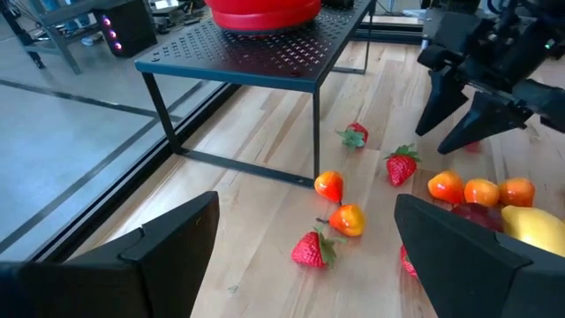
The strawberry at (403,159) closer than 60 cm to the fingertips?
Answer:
yes
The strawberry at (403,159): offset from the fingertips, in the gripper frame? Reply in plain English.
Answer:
Using the gripper's own axes, the move from the fingertips to the strawberry at (403,159) is 12.4 cm to the right, 5.4 cm down and 21.1 cm forward.
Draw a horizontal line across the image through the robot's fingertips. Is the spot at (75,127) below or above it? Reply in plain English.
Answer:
In the image, the spot at (75,127) is above the robot's fingertips.
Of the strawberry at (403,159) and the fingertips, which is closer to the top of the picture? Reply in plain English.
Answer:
The strawberry at (403,159) is closer to the top edge than the fingertips.
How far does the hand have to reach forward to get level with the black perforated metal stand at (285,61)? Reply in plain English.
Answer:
About 20.9 cm, forward only.
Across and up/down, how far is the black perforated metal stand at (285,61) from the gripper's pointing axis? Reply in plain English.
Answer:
Move the gripper 1.0 cm to the left and 5.2 cm up.
